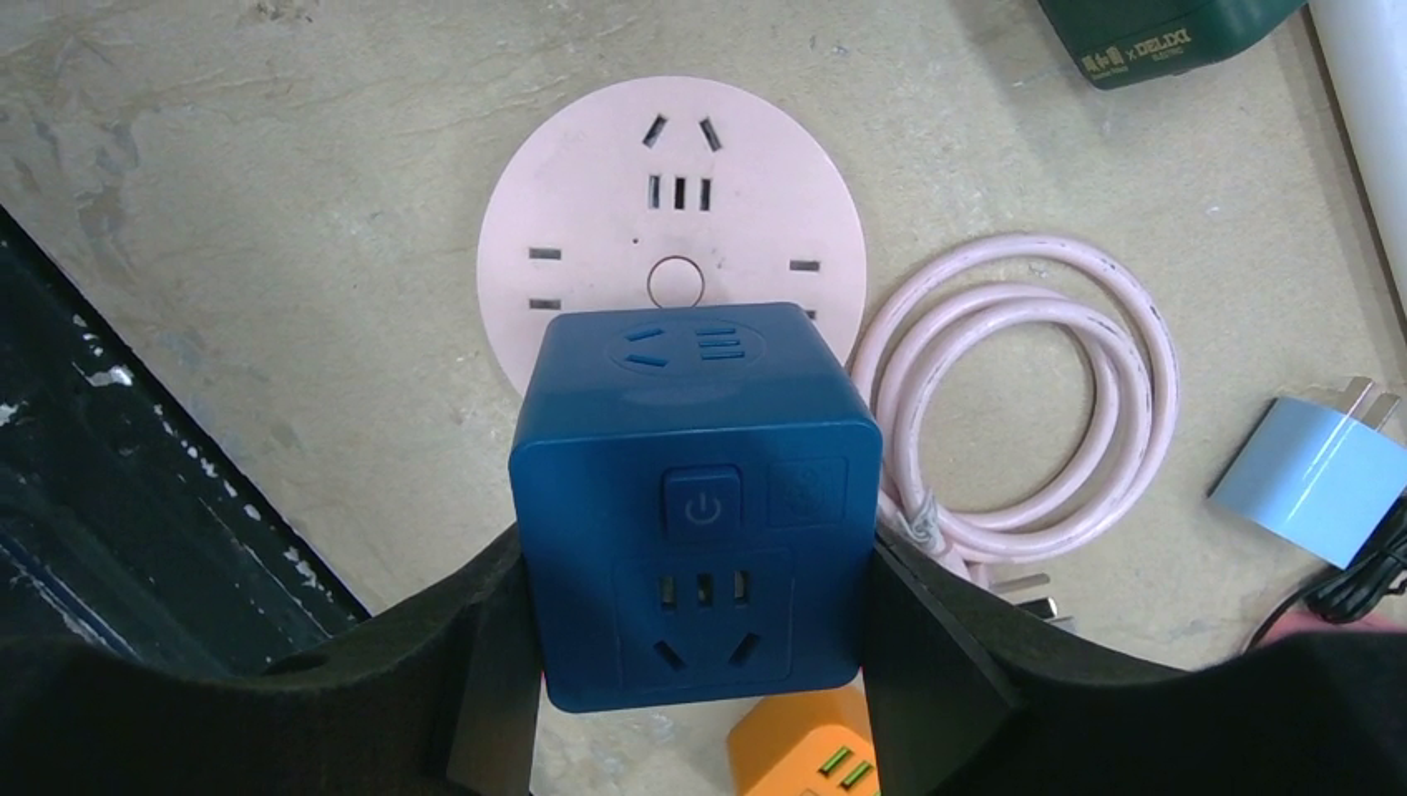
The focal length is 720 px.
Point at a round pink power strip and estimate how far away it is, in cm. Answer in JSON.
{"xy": [671, 203], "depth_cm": 17.9}
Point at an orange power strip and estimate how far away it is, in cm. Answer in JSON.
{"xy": [798, 742], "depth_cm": 22.5}
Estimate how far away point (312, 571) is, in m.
0.223
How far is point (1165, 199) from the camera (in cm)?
22.0
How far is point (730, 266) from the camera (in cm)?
18.5
